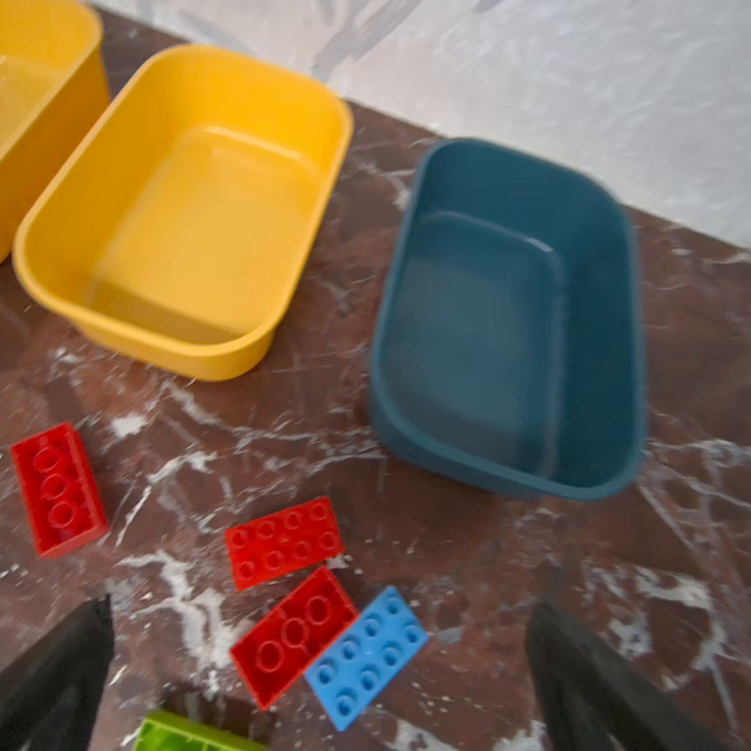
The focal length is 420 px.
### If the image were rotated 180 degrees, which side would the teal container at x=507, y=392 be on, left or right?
left

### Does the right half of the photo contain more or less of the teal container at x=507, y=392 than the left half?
more

